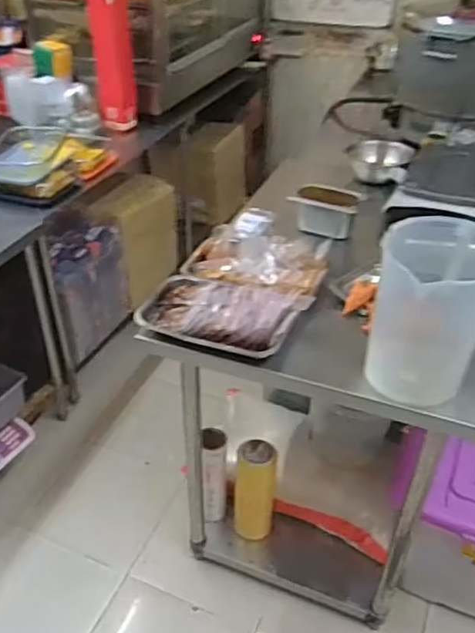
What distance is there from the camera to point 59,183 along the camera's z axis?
1864 millimetres

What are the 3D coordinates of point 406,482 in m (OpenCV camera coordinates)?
(0.345, 0.347, 1.265)

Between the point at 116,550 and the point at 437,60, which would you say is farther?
the point at 437,60

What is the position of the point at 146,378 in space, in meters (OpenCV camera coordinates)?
(-0.351, 0.243, 2.265)

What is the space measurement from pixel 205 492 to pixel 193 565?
0.23 meters

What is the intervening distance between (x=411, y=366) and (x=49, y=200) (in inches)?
49.14

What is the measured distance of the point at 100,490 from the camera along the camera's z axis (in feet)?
6.47

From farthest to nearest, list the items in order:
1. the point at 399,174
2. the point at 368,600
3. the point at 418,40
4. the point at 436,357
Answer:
the point at 418,40
the point at 399,174
the point at 368,600
the point at 436,357

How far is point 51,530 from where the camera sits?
1.77 meters

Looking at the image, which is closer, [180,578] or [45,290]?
[180,578]

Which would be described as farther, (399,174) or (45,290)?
(45,290)

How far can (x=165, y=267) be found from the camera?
2.33 m

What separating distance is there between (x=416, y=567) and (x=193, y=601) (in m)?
0.61

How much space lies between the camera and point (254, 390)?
6.615 ft

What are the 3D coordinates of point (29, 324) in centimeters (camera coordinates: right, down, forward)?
(-69.9, 2.9, 195.7)

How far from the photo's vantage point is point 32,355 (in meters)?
2.01

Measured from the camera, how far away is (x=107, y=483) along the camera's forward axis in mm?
2006

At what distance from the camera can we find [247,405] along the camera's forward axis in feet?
6.59

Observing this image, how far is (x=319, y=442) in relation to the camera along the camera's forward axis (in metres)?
1.73

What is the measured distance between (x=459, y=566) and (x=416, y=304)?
36.66 inches

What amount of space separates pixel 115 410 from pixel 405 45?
153.8 cm

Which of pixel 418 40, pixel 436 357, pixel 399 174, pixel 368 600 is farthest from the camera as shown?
pixel 418 40

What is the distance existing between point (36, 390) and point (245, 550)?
35.33 inches
